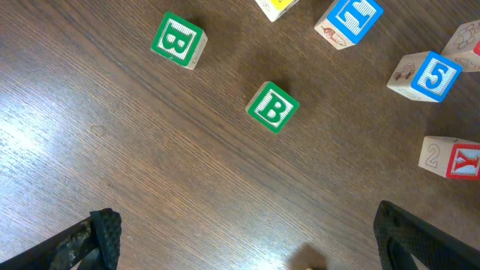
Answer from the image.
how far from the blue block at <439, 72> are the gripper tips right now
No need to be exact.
0.19m

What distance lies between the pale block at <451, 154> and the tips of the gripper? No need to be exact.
0.20m

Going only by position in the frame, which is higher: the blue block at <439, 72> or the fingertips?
the blue block at <439, 72>

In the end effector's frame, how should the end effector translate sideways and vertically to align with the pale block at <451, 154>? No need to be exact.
0.17m to the right, then 0.03m down

